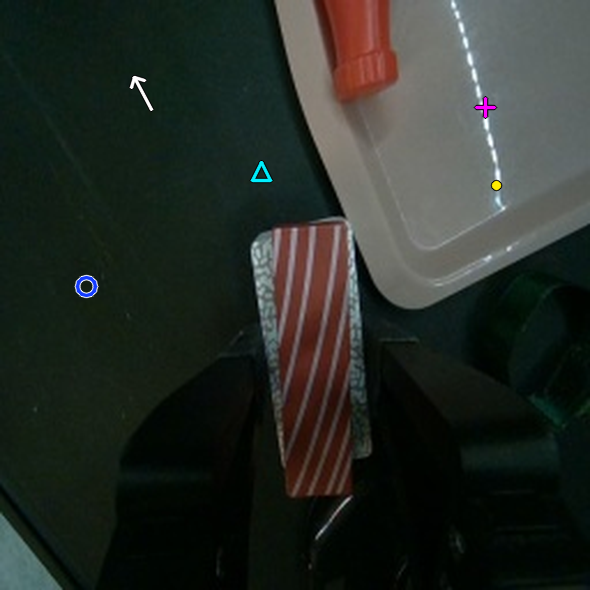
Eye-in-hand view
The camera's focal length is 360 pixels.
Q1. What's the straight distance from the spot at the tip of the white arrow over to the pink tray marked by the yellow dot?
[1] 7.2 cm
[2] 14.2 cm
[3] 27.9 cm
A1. 2

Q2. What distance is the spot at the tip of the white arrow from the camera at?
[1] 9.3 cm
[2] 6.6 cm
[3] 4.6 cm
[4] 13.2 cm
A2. 4

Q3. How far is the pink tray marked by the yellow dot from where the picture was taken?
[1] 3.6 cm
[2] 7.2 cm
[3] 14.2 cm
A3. 3

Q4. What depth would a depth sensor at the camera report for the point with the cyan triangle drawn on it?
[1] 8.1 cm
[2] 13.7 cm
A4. 2

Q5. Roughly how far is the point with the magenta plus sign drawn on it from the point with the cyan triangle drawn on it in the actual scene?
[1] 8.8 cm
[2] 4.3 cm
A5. 1

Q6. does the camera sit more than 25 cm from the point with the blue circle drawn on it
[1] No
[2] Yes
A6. 1

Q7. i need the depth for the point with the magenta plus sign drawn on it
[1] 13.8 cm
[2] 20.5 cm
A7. 1

